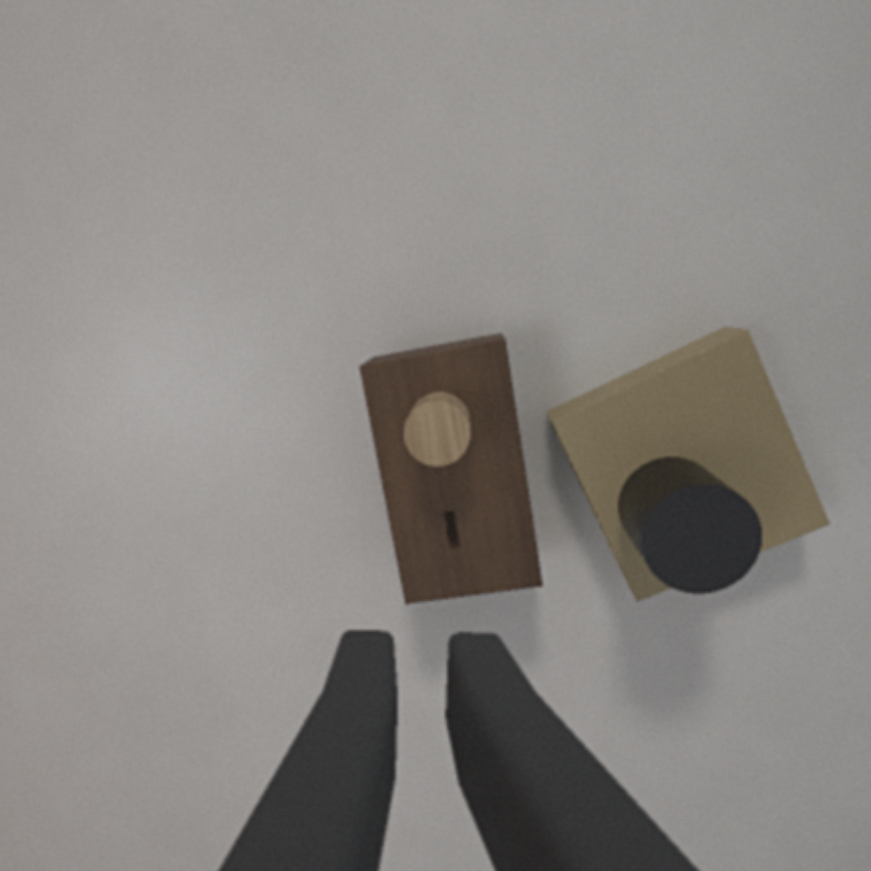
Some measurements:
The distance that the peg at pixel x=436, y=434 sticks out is 0.023 m.
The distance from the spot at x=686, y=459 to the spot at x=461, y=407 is 0.090 m.
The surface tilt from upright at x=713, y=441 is 90 deg.
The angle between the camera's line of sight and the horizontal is 79 deg.
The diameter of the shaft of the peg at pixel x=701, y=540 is 0.037 m.
